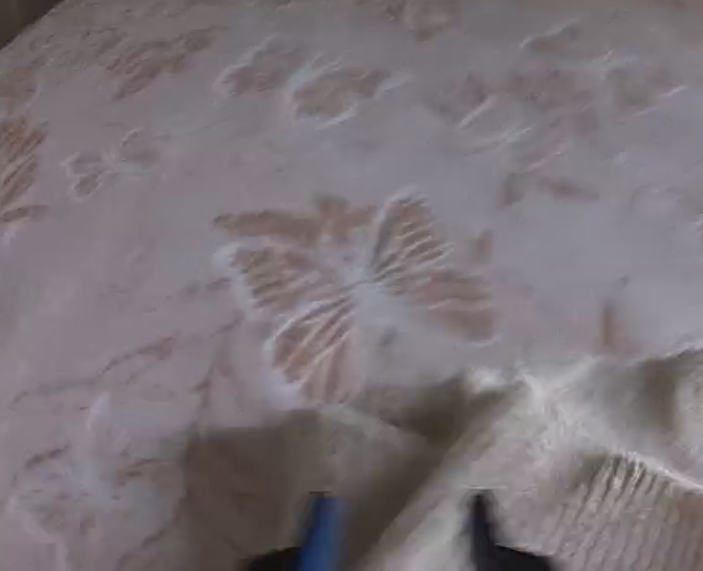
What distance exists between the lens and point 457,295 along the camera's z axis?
0.828ft

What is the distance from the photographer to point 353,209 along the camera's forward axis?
0.942ft

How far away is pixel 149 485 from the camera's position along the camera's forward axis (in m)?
0.188

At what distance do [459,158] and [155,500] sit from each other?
236mm

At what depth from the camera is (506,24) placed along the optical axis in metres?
0.469

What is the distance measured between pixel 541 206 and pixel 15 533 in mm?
284

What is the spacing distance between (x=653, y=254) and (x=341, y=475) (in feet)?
0.659

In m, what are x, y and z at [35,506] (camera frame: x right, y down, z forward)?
(-0.116, 0.075, 0.179)

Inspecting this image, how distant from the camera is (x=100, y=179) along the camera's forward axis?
30.2 cm

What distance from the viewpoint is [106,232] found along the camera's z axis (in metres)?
0.273

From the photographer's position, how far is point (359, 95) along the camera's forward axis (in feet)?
1.189

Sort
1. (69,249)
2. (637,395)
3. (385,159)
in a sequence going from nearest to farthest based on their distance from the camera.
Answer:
1. (637,395)
2. (69,249)
3. (385,159)

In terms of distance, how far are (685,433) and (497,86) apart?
0.884ft

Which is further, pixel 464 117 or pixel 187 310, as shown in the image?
pixel 464 117

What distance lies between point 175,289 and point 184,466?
0.275ft

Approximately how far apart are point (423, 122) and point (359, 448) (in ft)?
0.720

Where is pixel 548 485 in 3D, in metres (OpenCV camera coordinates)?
(0.065, 0.065, 0.178)

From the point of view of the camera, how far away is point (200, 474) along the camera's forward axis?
0.193 meters

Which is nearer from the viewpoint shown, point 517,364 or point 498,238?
point 517,364

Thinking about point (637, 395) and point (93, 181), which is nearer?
point (637, 395)

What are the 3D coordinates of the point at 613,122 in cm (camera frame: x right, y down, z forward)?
(17.7, -11.7, 36.6)

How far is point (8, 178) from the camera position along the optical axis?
30.5cm

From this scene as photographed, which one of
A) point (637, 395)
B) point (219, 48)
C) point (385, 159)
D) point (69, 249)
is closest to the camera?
point (637, 395)
